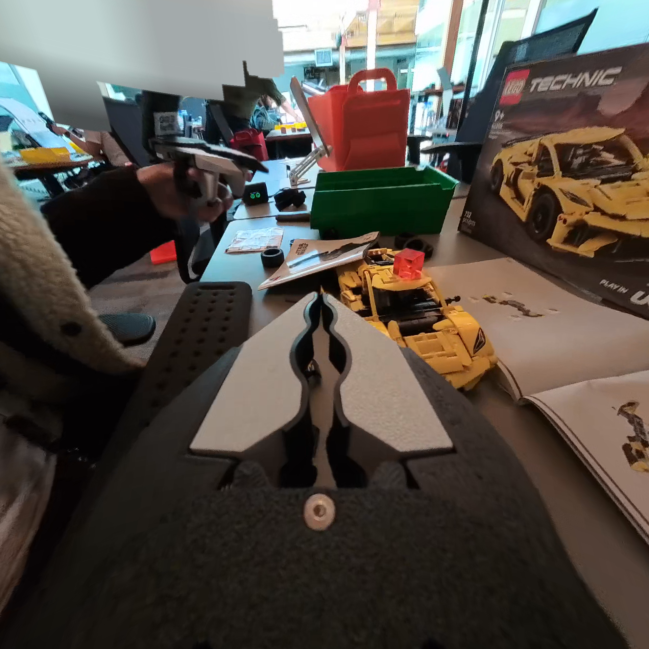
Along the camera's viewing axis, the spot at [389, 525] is 4.8 centimetres out.
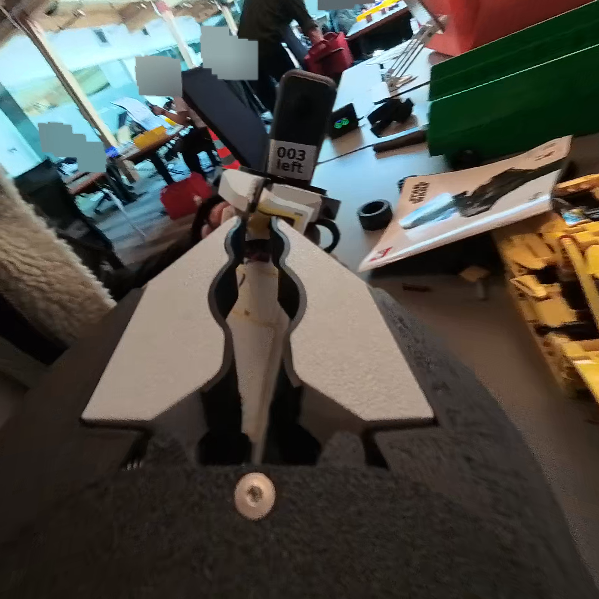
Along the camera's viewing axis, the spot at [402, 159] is 58.4 centimetres out.
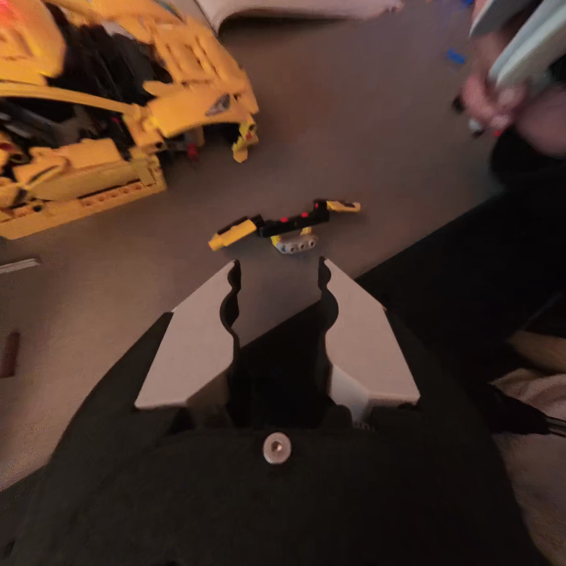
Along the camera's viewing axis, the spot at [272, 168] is 20.4 centimetres out.
